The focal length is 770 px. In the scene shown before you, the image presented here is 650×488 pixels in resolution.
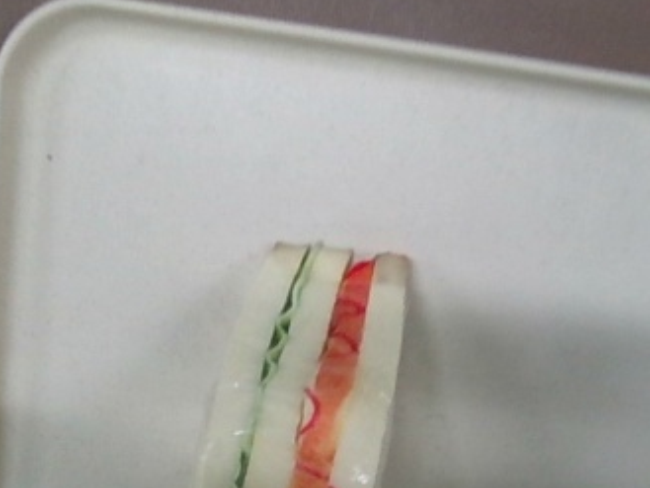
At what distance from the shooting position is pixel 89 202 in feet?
0.872

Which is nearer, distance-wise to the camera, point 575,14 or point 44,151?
point 575,14

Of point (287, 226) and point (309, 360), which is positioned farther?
point (287, 226)

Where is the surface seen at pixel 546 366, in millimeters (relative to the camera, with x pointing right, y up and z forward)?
(74, -41, 253)

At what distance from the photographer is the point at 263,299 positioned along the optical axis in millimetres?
234

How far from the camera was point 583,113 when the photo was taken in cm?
24.5

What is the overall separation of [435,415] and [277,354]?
0.241ft

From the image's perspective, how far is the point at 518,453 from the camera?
0.256 metres

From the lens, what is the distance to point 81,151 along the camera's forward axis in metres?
0.264

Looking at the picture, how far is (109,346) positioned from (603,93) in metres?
0.185

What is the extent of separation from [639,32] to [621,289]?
0.079 m

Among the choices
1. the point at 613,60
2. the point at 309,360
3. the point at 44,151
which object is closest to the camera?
the point at 309,360

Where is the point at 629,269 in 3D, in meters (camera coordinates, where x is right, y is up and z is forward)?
(0.099, -0.009, 0.247)

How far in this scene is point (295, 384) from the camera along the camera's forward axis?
20.6 cm

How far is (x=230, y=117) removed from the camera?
25.8 cm

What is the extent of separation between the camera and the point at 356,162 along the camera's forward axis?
254 mm

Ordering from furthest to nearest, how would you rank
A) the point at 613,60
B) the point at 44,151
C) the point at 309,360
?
1. the point at 44,151
2. the point at 613,60
3. the point at 309,360

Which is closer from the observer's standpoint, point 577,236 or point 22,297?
point 577,236

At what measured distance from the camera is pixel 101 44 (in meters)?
0.260

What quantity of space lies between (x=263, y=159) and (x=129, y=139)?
0.150 feet

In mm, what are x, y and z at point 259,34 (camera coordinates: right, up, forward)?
(-21, 66, 254)

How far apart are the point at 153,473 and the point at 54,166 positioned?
4.45 inches
